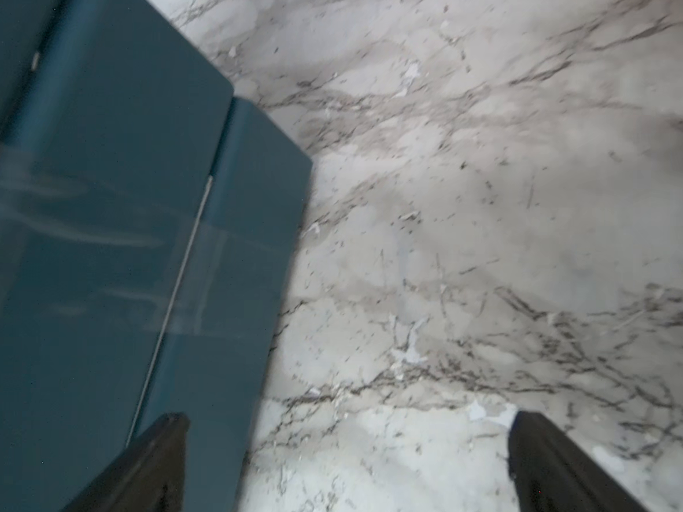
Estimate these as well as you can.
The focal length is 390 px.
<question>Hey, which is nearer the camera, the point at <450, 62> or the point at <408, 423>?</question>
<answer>the point at <408, 423></answer>
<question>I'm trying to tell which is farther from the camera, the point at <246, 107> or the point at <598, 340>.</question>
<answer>the point at <246, 107></answer>
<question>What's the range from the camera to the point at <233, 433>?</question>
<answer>about 207mm</answer>
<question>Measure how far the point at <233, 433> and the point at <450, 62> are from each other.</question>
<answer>about 231mm</answer>
